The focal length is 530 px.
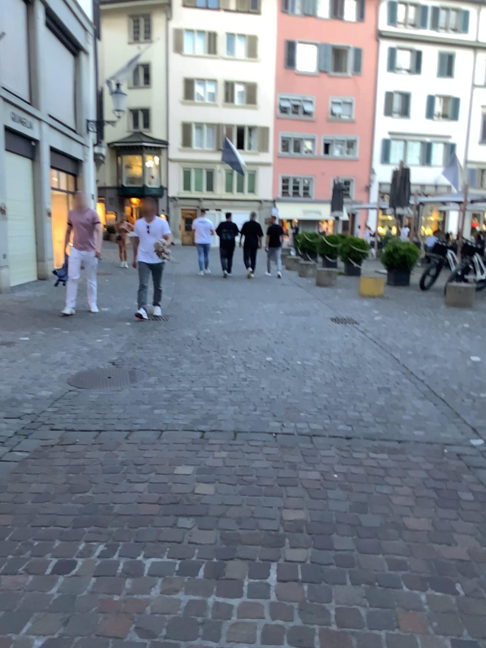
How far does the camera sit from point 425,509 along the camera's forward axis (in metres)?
2.49

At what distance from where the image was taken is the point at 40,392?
14.0 feet

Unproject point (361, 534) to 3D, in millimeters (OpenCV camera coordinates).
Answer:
(508, 919, 2260)

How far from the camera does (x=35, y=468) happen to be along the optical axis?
294 cm

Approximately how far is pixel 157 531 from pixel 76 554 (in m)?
0.33

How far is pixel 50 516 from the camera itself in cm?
243

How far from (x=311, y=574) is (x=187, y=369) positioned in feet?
9.91

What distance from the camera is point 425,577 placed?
1998 millimetres

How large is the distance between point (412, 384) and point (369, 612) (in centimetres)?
290

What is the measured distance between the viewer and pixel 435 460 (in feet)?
9.91

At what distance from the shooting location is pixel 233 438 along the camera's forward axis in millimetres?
3332

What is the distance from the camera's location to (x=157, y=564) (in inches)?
80.8

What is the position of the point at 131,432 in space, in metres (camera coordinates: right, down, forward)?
(-0.71, 0.74, 3.41)

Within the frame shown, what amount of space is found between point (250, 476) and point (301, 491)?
30 centimetres

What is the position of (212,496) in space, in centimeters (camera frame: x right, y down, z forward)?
(-14, 87, 258)

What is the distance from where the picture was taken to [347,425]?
357cm
